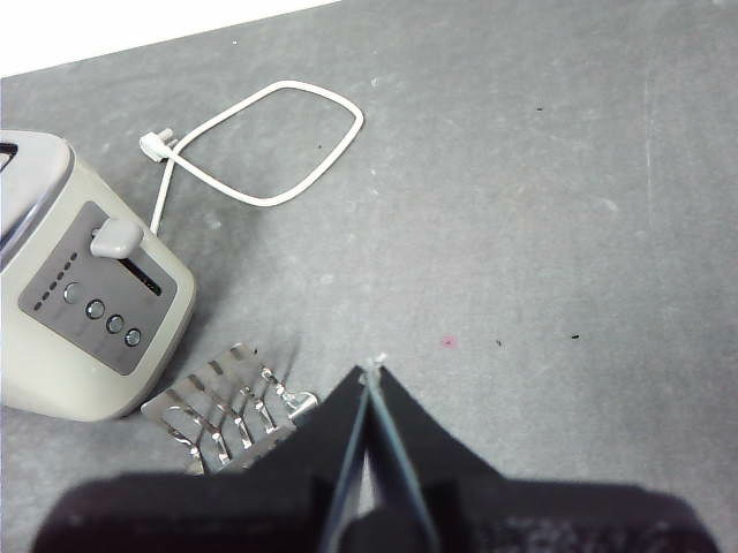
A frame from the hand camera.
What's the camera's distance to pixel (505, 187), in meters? 0.458 meters
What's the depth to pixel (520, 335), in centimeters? 37.7 centimeters
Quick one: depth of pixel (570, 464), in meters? 0.323 meters
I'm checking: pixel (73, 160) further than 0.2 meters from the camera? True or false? true
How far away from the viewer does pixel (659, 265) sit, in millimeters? 380 millimeters
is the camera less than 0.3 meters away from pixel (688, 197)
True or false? false
